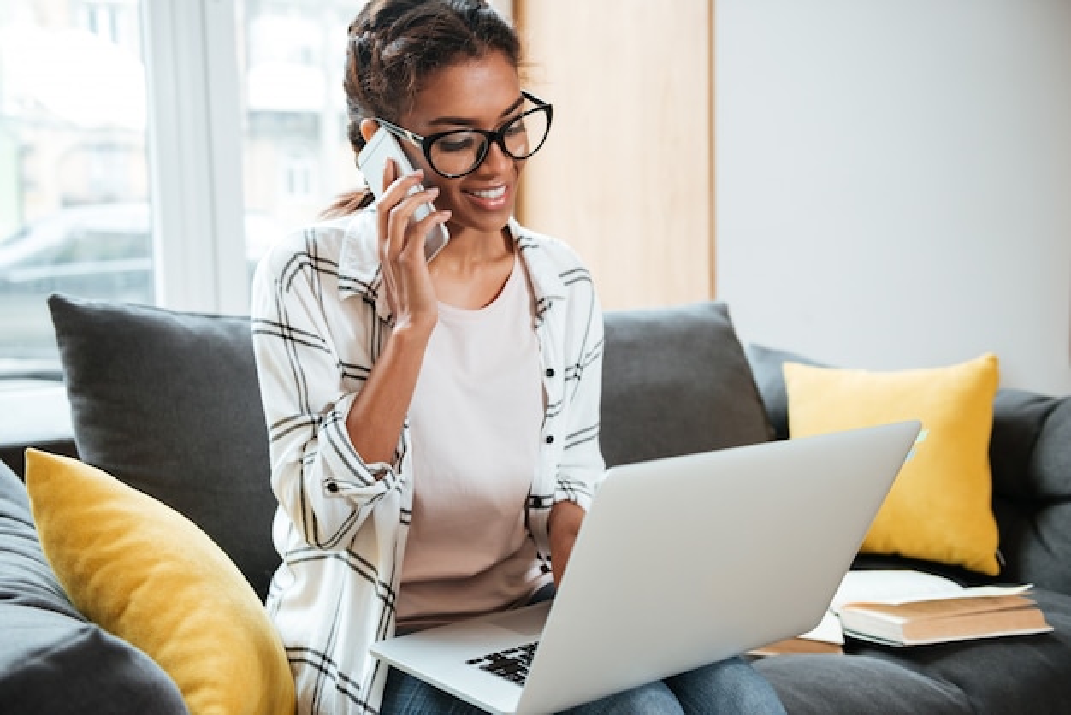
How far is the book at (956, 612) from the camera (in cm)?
191.3
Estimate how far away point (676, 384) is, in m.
2.32
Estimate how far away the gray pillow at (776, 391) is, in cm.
253.9
